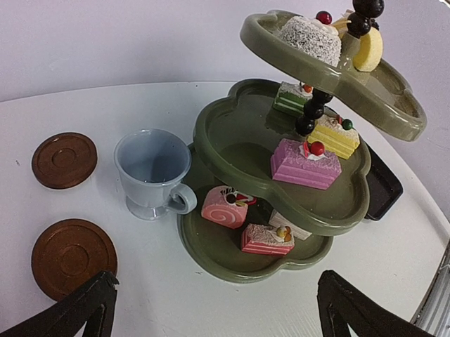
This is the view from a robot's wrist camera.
Operator: Could the gripper sweep through the whole left half of the photo and hit the pale blue cup? Format: JSON
Robot: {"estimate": "yes"}
Operator: Which direction, right or left as seen in the image, should the pink roll be nudged to get it closer to the red cherry at x=323, y=17? Format: JSON
Robot: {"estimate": "right"}
Operator: Between the yellow cake at x=370, y=49 and the pink slice at x=268, y=241, which would max() with key set to pixel x return, the yellow cake at x=370, y=49 or the pink slice at x=268, y=241? Format: JSON
Robot: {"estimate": "the yellow cake"}
Operator: In this photo, which edge of the pale blue cup faces toward the green cake at x=290, y=98: left or right? Format: JSON
Robot: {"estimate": "right"}
Operator: A rangefinder aimed at the yellow cake at x=370, y=49 accidentally measured the pale blue cup instead. Is the resulting reading for the yellow cake at x=370, y=49 too low or too high? Format: JSON
Robot: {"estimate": "too high"}
Operator: If the photo were mistakenly rotated 180 degrees and then flipped top-to-bottom, which side of centre would the red cherry at x=323, y=17 be on, left or right? Format: JSON
Robot: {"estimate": "left"}
